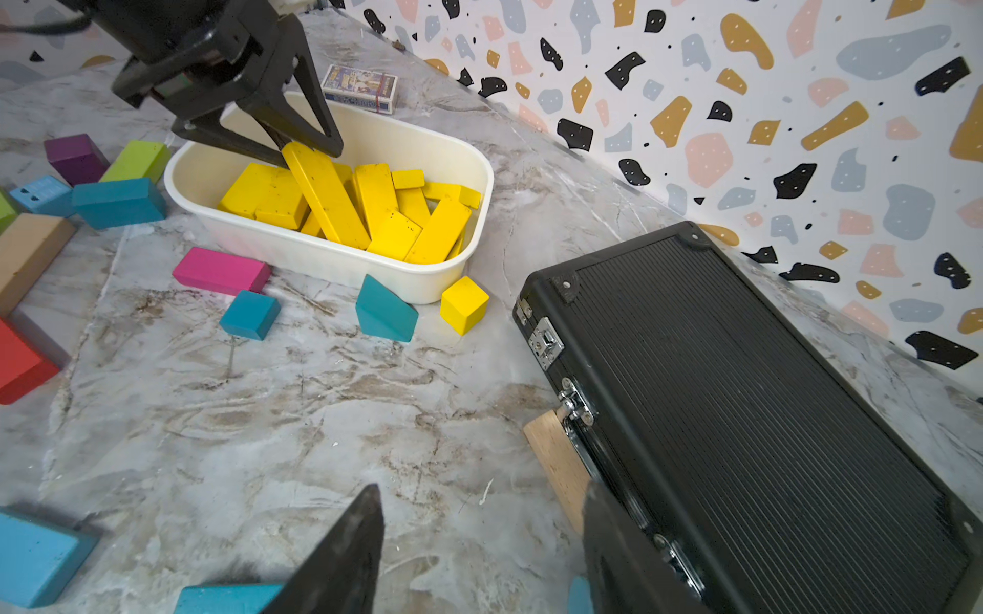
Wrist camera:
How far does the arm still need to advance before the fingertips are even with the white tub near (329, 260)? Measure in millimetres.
Approximately 187 mm
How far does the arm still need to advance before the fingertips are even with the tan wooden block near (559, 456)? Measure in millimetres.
Approximately 115 mm
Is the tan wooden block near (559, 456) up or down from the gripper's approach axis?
Down
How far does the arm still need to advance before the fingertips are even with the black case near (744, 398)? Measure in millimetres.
Approximately 133 mm
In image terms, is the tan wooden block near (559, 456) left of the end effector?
Nope
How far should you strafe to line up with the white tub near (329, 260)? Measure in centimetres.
Left 12.1 cm
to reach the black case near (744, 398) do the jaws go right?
Yep
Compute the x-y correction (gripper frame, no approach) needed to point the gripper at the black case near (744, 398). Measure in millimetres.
Right 186 mm, down 79 mm
